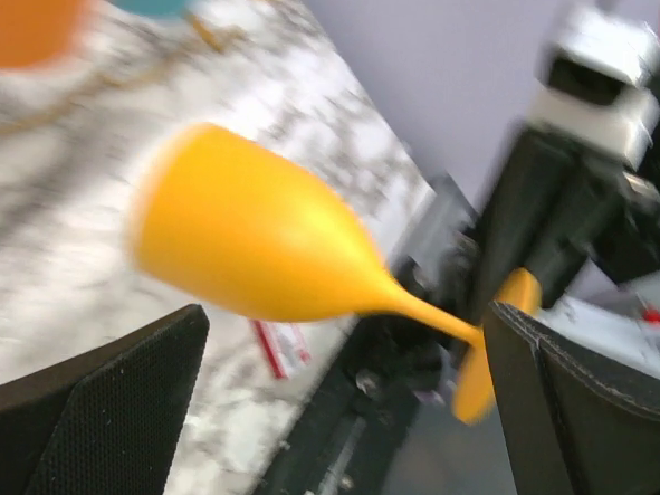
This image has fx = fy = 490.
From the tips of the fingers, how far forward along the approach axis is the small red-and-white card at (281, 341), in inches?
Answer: 5.3 inches
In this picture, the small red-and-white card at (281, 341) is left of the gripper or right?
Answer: left
